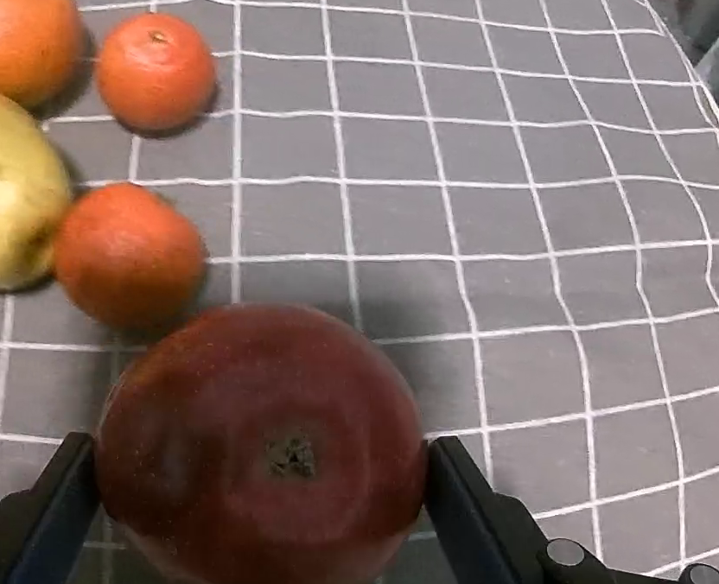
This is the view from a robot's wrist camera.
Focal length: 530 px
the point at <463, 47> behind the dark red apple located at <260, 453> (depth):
15.2 centimetres
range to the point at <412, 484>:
9.9 centimetres
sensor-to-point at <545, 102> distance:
23.2 centimetres
